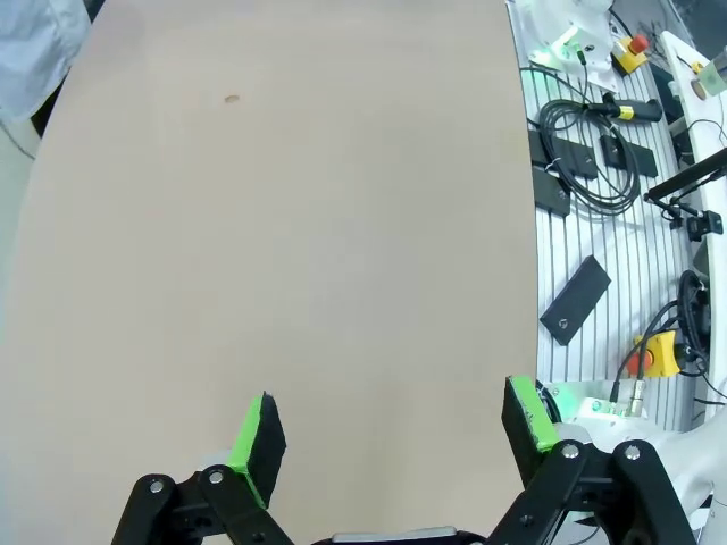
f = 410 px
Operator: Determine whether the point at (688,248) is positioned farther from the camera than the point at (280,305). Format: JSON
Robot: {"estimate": true}
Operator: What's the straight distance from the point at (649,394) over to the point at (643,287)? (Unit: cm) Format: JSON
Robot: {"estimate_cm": 19.7}
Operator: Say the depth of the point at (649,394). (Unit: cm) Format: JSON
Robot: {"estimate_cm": 59.5}
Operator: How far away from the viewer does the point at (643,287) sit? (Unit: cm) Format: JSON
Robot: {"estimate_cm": 63.4}
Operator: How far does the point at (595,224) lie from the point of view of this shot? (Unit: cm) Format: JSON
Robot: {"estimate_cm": 63.5}
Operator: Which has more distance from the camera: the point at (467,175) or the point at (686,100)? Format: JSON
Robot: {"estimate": "point at (686,100)"}
